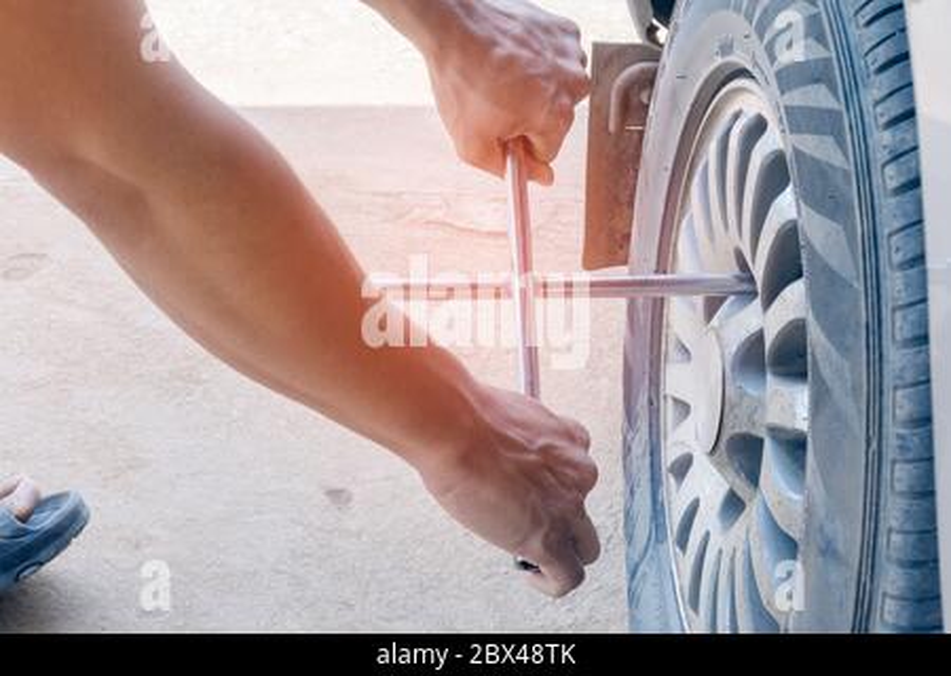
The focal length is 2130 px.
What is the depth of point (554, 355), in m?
2.427
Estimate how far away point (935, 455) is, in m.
1.274
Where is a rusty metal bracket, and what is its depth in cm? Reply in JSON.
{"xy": [616, 148], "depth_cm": 192.5}
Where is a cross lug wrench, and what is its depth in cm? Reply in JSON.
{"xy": [554, 284], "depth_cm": 166.9}
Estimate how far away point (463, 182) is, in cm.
270.2
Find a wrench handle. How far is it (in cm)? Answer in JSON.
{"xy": [523, 284], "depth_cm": 162.2}
